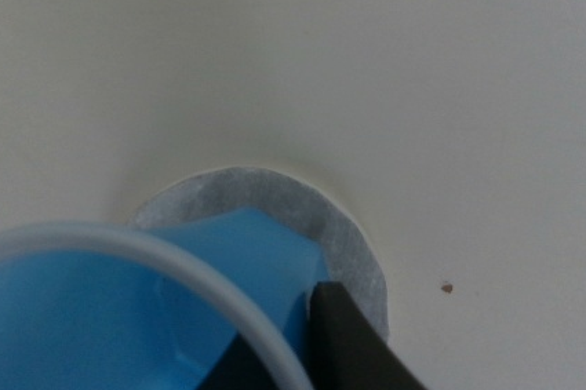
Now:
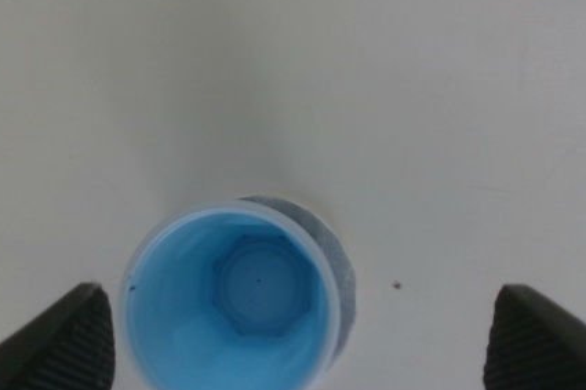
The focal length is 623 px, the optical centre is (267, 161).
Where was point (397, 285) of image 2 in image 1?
[448, 288]
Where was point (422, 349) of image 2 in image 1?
[486, 376]
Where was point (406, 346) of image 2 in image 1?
[462, 372]
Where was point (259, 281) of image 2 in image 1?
hidden
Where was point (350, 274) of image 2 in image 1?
[378, 277]
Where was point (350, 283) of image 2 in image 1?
[378, 289]
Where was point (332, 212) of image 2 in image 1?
[347, 188]
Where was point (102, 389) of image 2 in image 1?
on the gripper
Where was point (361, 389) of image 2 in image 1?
out of view
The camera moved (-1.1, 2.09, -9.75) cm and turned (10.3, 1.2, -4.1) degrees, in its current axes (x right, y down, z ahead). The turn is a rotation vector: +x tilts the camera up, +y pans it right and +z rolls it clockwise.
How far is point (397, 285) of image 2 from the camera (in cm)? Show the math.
Same point in image 1: (448, 288)
Lens distortion: small
Corrected for the turn = (448, 288) rotated by (-10.3, -1.2, 4.1) degrees = (430, 422)
Shift in y = 422 − 285 = 137 px
Pixels from centre = 422 − 161 = 261 px
Depth = (focal length × move down − pixels from centre × move ahead) / shift = (623 × 2.09 − 261 × (-9.75)) / 137 = (1302.07 − (-2544.75)) / 137 = 3846.82 / 137 = 28.1 cm
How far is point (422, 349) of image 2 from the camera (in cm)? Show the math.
Same point in image 1: (486, 376)
Lens distortion: small
Corrected for the turn = (486, 376) rotated by (-10.3, -1.2, 4.1) degrees = (468, 525)
Shift in y = 525 − 349 = 176 px
Pixels from centre = 525 − 161 = 364 px
Depth = (focal length × move down − pixels from centre × move ahead) / shift = (623 × 2.09 − 364 × (-9.75)) / 176 = (1302.07 − (-3549)) / 176 = 4851.07 / 176 = 27.6 cm
